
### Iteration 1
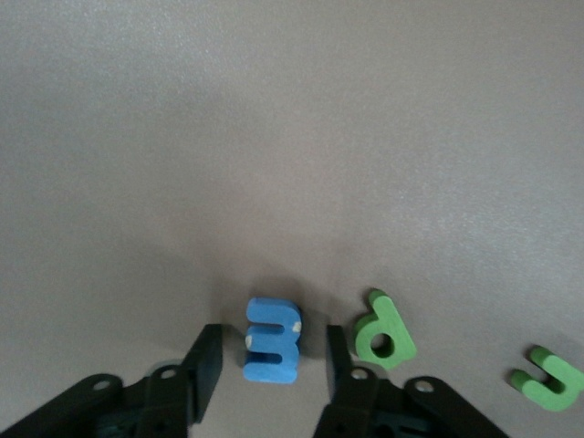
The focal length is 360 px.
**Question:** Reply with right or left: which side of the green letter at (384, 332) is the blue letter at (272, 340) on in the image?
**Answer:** left


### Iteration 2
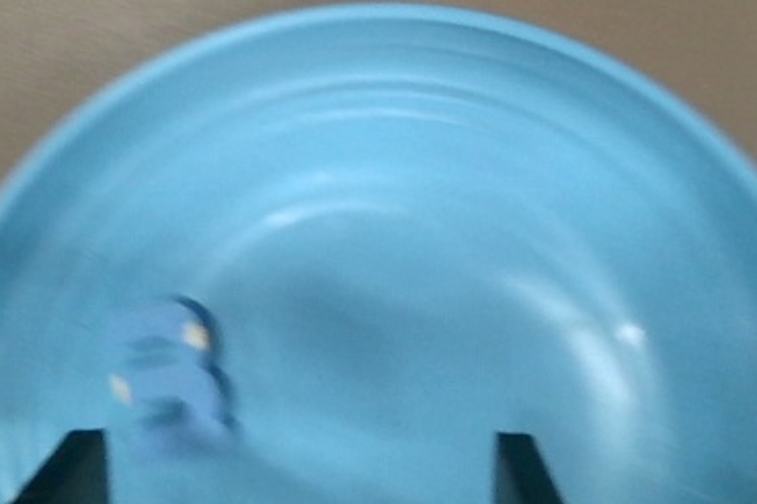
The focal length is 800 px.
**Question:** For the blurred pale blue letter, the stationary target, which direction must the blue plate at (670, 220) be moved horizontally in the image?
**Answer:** left

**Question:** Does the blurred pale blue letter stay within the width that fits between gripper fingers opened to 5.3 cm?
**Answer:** yes

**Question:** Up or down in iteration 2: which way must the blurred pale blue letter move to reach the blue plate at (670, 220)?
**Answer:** up

